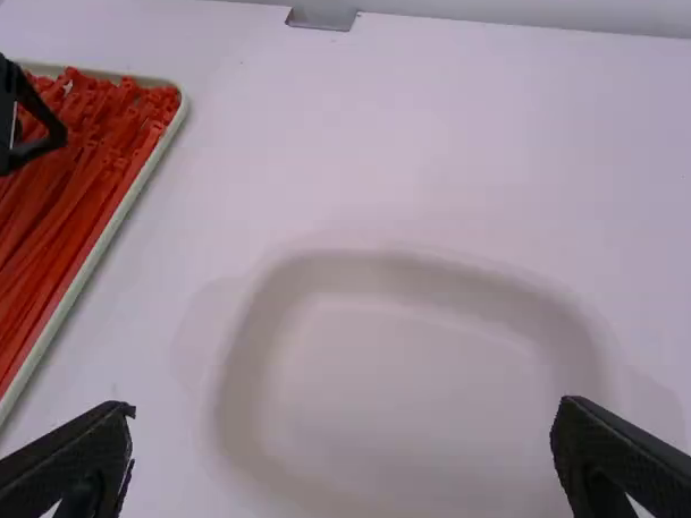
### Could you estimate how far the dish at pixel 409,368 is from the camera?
0.250 m.

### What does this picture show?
A pale tabletop seen from above, with a blurry, empty pale container in the middle and a tray full of red zip ties at the left, with black gripper parts at the edges.

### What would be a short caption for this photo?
Red zip ties beside an empty container

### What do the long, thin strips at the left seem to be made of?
They seem to be made of plastic.

